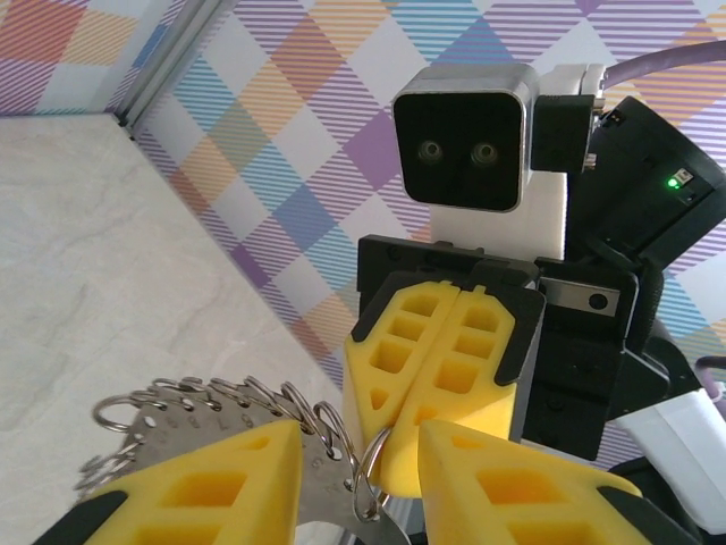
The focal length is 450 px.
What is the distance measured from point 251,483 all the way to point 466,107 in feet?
0.383

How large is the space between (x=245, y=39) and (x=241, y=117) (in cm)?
11.8

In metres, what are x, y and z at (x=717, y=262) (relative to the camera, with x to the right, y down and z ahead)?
(0.483, -0.015, 0.589)

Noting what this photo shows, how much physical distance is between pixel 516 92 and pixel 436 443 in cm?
9.9

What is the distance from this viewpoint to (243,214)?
799mm

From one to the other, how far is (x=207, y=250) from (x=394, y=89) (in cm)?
38.3

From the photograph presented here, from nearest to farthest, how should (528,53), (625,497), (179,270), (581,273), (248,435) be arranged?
(625,497), (248,435), (581,273), (528,53), (179,270)

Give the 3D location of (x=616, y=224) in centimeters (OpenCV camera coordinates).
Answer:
(11.8, -2.3, 20.1)

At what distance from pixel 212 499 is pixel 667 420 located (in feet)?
0.991

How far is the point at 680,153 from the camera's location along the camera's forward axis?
18.6cm

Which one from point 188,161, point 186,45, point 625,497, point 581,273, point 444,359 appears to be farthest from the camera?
point 188,161

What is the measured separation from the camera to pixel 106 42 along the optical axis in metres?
0.616

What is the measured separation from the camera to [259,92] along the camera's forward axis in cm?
71.1

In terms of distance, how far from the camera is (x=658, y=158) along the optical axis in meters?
0.189

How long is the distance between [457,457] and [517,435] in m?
0.069

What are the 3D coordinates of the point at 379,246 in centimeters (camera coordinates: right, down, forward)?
(0.9, -1.1, 17.8)

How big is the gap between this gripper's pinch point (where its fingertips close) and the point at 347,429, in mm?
33

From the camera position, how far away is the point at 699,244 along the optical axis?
58.8 centimetres

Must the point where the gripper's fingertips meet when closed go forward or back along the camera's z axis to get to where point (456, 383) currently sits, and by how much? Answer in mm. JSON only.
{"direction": "forward", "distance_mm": 28}

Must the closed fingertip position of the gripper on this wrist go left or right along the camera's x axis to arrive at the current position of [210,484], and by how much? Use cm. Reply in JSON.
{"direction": "left", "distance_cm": 2.5}

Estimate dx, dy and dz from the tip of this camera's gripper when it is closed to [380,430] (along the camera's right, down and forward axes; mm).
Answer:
(5, 3, 16)

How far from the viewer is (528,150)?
0.140 metres

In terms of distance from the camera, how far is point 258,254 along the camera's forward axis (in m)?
0.818

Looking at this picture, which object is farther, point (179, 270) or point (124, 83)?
point (124, 83)

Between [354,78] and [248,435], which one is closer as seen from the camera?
[248,435]

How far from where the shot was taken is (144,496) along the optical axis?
0.063 metres

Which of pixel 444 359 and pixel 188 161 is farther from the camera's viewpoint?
pixel 188 161
